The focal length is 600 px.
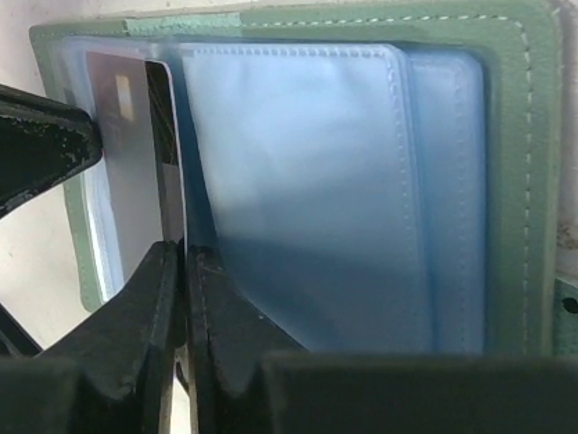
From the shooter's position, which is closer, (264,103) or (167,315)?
(167,315)

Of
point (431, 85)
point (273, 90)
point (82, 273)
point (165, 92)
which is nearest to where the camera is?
point (431, 85)

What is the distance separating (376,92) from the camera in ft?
0.330

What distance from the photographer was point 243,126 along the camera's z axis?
125mm

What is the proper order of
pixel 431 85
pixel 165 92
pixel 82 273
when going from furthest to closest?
pixel 82 273, pixel 165 92, pixel 431 85

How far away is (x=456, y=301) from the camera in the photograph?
0.354 ft

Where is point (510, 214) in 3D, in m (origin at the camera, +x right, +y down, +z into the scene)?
(0.032, -0.001, 0.095)

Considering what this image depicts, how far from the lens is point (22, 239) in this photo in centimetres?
28.6

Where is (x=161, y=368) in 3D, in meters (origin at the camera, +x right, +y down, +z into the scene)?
(-0.016, 0.019, 0.073)

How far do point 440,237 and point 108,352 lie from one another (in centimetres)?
5.7

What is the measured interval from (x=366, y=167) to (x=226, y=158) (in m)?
0.037

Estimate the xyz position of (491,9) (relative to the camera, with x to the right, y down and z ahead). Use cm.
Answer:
(2.8, -2.9, 8.8)

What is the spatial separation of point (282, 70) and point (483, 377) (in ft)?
0.279

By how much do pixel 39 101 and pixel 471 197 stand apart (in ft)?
0.404

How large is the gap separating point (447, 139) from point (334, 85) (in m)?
0.022

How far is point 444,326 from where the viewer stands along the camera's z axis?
112 mm

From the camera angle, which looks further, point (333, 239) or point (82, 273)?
point (82, 273)

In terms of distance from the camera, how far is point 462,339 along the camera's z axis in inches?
4.34

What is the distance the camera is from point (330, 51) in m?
0.103

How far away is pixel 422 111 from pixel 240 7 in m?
0.048

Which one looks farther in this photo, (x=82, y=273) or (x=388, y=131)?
(x=82, y=273)

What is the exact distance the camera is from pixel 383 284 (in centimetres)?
11.7

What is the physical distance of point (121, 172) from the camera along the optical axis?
0.171 m
